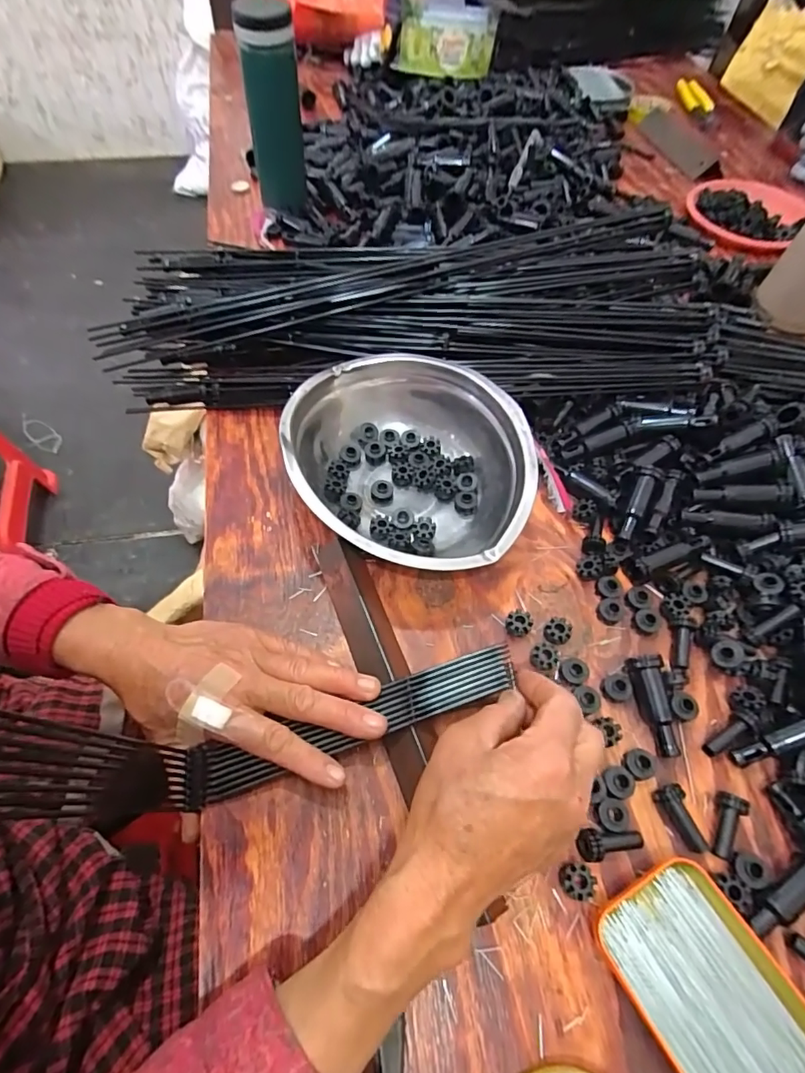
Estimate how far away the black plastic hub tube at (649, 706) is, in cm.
33.9
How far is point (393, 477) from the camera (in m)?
0.37
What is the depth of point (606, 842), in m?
0.29
